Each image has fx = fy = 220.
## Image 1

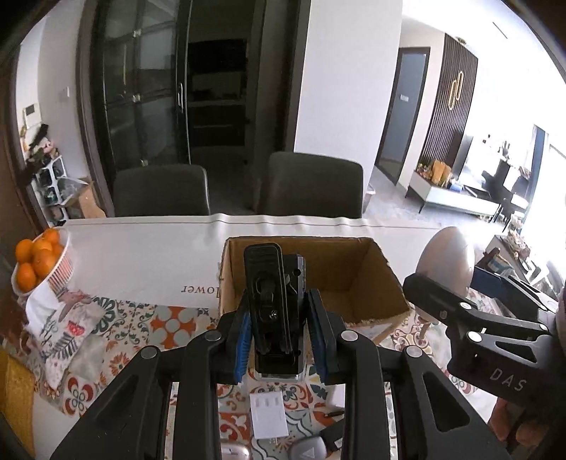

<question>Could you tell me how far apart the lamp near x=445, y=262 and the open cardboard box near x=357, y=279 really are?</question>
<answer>The distance is about 0.28 m.</answer>
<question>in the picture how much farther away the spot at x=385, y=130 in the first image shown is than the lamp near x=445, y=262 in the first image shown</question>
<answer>Looks like 2.90 m.</answer>
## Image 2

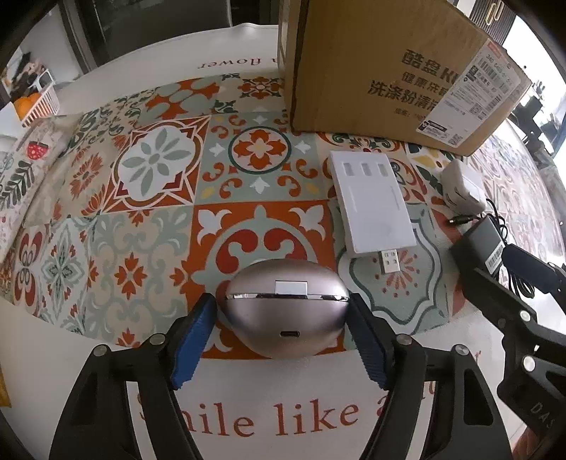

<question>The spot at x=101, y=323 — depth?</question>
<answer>Approximately 0.11 m.</answer>
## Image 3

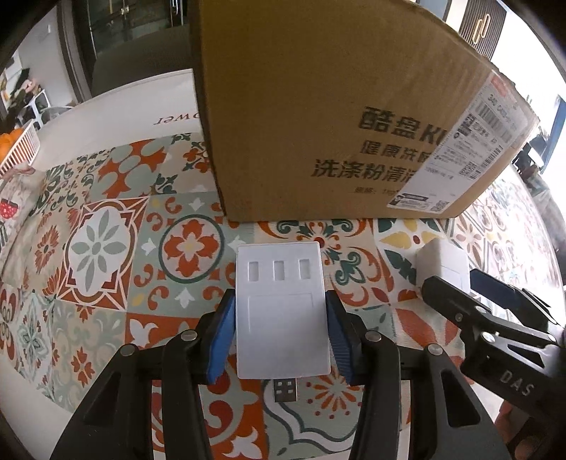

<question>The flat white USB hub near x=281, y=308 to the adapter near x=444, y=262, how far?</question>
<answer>Roughly 0.12 m in a straight line.</answer>
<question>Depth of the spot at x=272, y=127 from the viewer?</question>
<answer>The depth is 0.09 m.</answer>
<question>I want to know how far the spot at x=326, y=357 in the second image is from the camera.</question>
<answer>0.11 m, roughly.</answer>
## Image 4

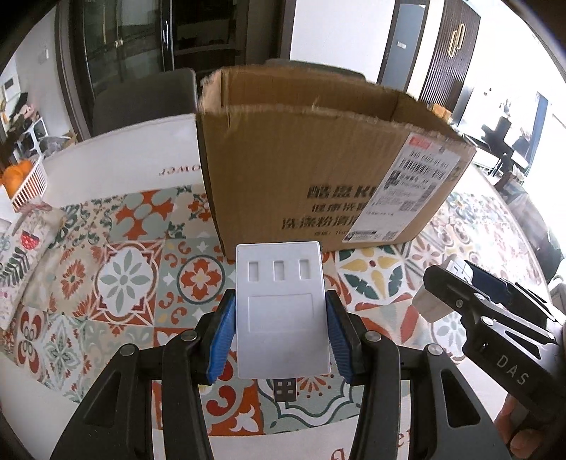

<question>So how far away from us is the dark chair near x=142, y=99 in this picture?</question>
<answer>About 0.42 m from the camera.</answer>
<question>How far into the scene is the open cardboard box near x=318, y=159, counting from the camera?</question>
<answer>I'd estimate 0.13 m.</answer>
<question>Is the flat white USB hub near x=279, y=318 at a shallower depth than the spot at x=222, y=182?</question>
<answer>Yep.</answer>
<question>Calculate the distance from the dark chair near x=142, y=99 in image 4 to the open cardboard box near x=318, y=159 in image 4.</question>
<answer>Best guess: 0.61 m.</answer>
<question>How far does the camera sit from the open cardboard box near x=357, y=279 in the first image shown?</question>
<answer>That's 0.38 m.</answer>
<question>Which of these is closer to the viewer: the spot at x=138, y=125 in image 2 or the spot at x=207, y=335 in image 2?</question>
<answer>Should be the spot at x=207, y=335 in image 2.</answer>
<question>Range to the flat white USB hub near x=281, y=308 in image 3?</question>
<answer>0.11 m.</answer>
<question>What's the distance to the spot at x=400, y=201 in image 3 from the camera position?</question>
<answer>It's 0.14 m away.</answer>
